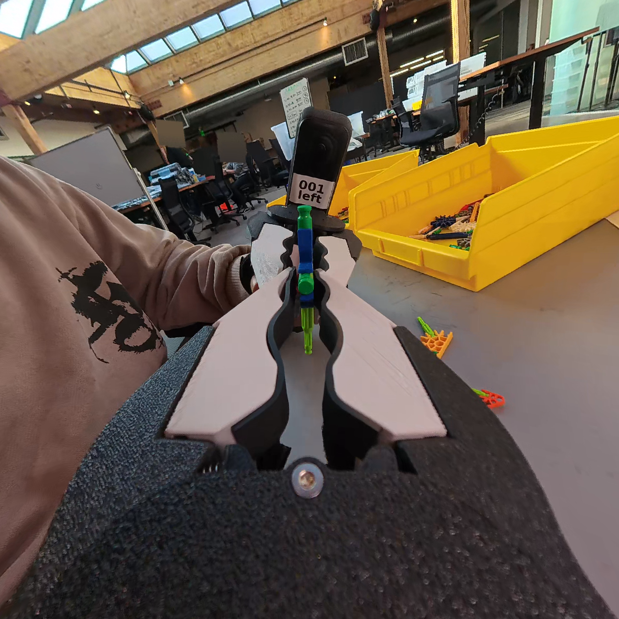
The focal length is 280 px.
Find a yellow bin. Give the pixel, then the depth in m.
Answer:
(444, 256), 0.290 m

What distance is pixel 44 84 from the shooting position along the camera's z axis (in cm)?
398.3

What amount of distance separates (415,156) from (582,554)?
2.094 ft

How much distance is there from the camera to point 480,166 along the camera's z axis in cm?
47.9

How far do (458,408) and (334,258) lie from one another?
5.54 inches

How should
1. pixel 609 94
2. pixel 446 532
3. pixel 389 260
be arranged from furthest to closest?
pixel 609 94, pixel 389 260, pixel 446 532

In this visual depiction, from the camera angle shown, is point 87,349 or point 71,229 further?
point 71,229

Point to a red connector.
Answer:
(491,398)

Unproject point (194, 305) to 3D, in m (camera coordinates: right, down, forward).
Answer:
(-0.156, -0.007, 0.377)

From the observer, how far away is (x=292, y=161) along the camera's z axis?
0.242m

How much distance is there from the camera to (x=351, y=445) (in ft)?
0.246

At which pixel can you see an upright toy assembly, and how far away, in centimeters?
(304, 244), 12.3 centimeters

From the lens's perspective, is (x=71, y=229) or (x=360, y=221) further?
(x=360, y=221)

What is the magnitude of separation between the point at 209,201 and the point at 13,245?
4.813m

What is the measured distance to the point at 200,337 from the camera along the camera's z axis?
9.1cm

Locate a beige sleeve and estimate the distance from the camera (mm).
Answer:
[175, 266], 385 mm

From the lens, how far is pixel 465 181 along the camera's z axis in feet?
1.563

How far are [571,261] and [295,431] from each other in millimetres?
335

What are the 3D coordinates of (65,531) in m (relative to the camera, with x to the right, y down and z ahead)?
(-0.042, 0.038, 0.049)

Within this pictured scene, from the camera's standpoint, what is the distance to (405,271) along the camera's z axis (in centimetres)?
38.5

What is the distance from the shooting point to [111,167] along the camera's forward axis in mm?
2540
